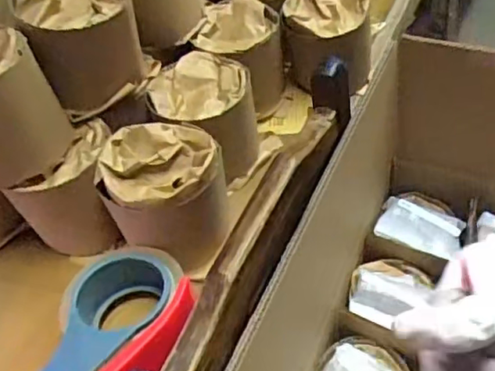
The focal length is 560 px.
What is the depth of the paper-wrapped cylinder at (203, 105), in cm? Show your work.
Opposite edges: (161, 71), (257, 158)
Real span ≈ 13.5 cm
Apparent span = sqrt((257 - 161)^2 + (158 - 71)^2) = 130 px
Distance = focal length * real span / apparent span = 560 * 13.5 / 130 = 58.2 cm
